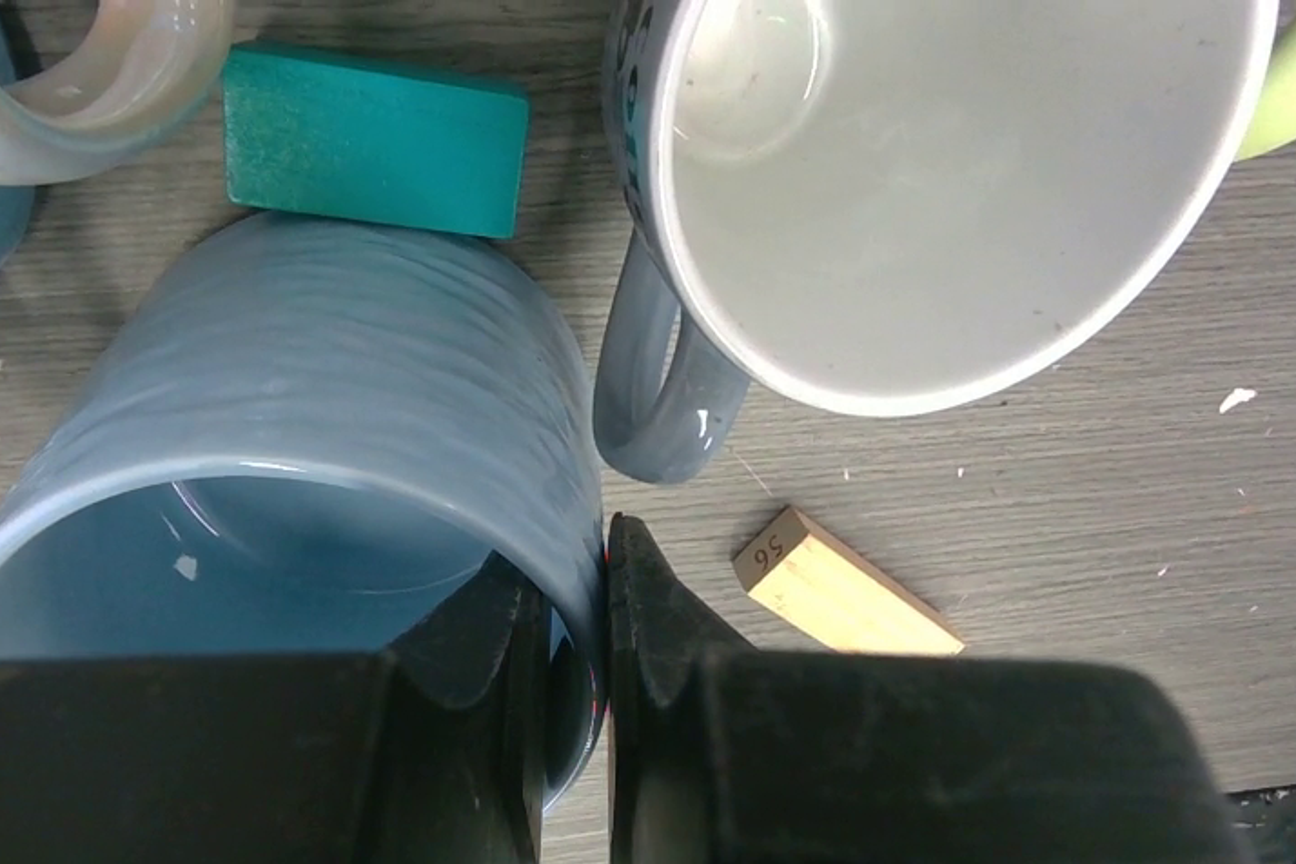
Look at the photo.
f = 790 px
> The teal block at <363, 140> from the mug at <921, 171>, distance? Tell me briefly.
Best guess: 9cm.
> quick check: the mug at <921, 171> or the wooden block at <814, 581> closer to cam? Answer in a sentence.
The mug is the nearer one.
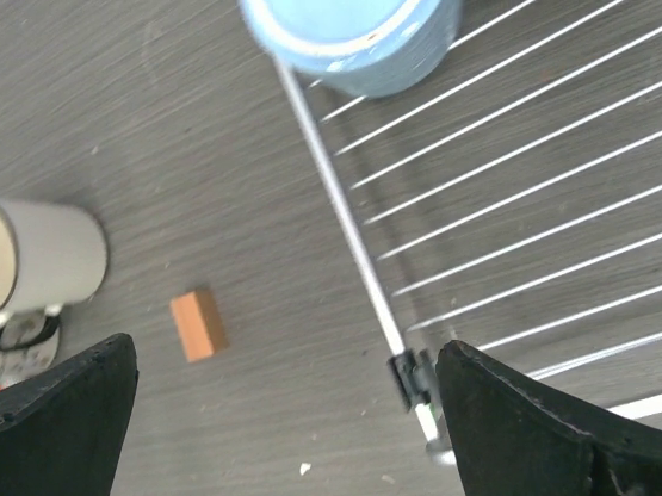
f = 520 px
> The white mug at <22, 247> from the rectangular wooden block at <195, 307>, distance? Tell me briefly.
Best guess: 13cm.
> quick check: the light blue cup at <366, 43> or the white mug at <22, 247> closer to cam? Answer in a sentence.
The light blue cup is the nearer one.
